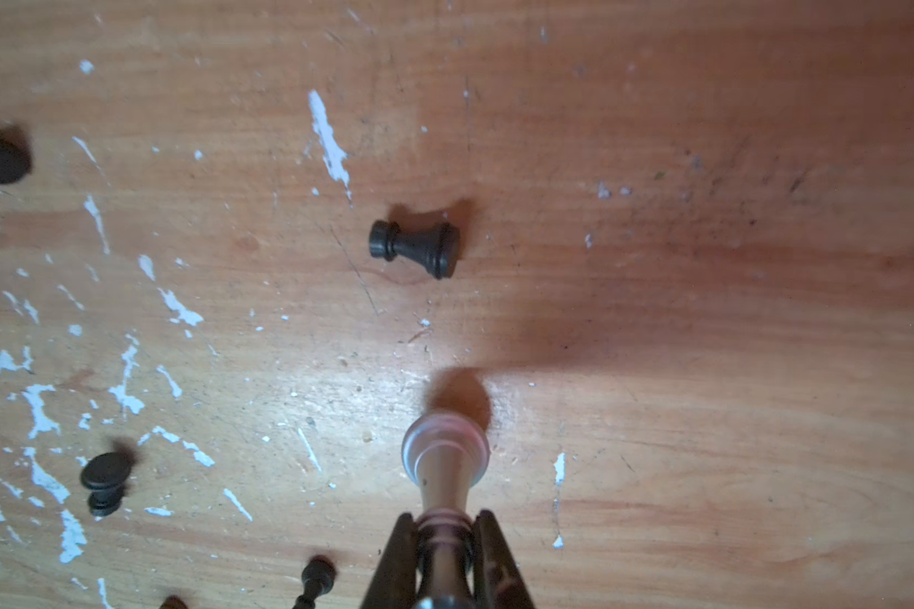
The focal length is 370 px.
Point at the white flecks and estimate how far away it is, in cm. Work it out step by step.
Pixel: (37, 408)
Edges: (37, 384), (43, 431)
Apparent size = sqrt((43 - 37)**2 + (431 - 384)**2) = 47 px
Real size ~ 2.4 cm
Depth = focal length * real size / apparent size = 370 * 2.4 / 47 = 18.9 cm
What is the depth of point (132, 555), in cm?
19.8
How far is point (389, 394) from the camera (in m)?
0.148
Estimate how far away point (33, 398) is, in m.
0.178
